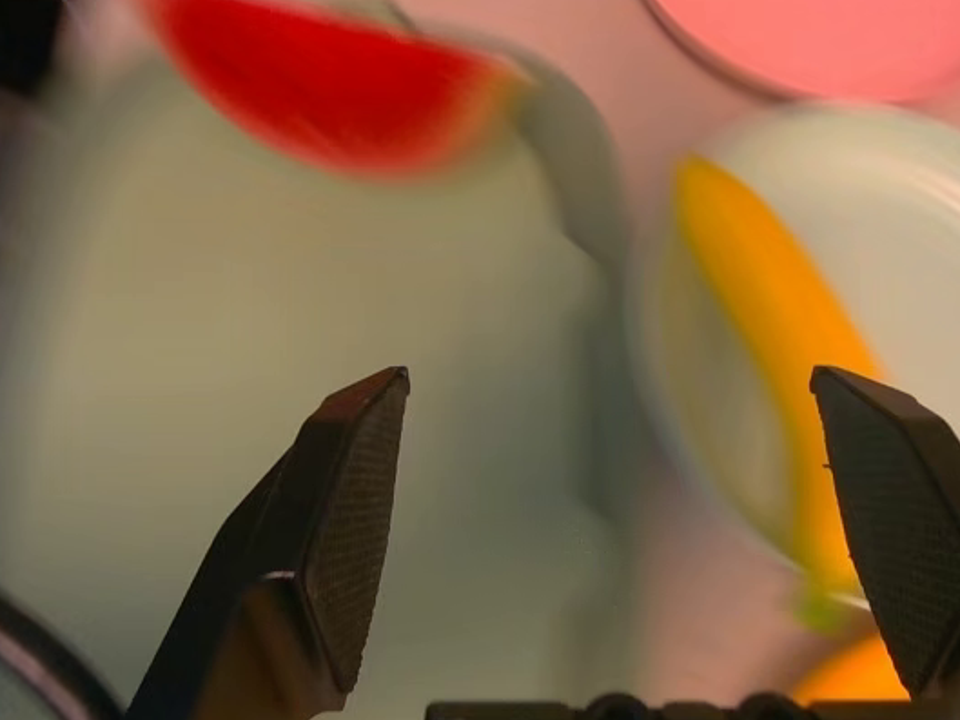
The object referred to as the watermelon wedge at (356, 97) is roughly 12 cm long.
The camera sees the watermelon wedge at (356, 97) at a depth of 24 cm.
